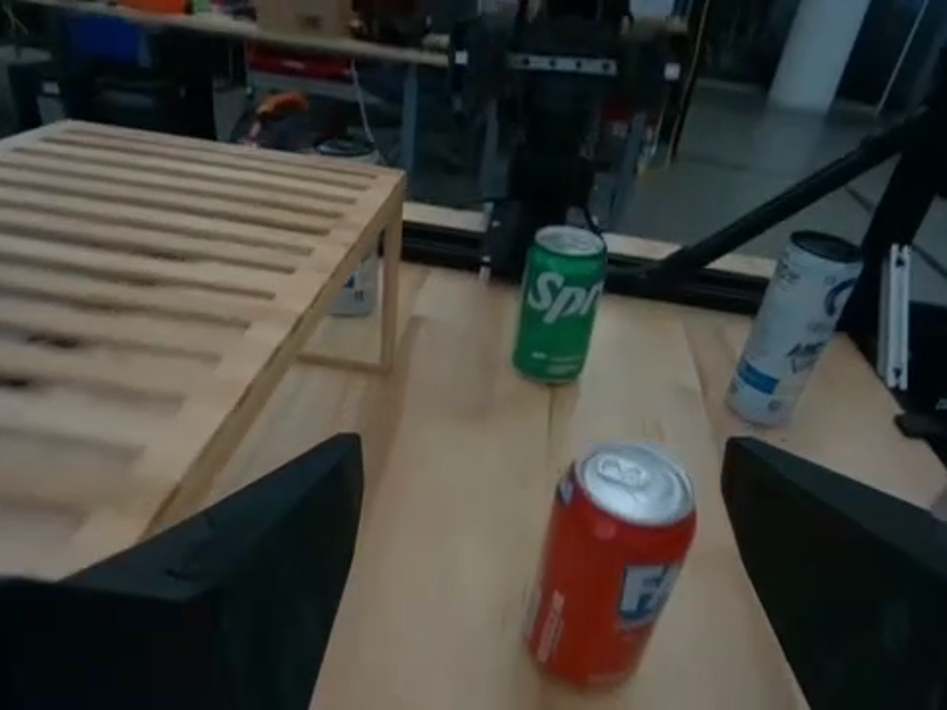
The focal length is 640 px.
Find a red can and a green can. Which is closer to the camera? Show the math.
Red can: pixel (622, 519), depth ≈ 26.4 cm
Green can: pixel (565, 269), depth ≈ 49.2 cm
Compare the depths: 26.4 < 49.2
Answer: red can
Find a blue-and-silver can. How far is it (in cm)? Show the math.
Location: (819, 267)
Edge pixels: (750, 421), (833, 238)
Span in the image = √((833 − 750)² + (421 − 238)²) = 201 px
Physical span ≈ 16.0 cm
Distance from the camera = focal length × physical span / span in the image = 640 × 16.0 / 201 = 50.9 cm
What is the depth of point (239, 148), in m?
0.459
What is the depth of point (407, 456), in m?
0.454
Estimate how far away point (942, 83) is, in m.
0.588
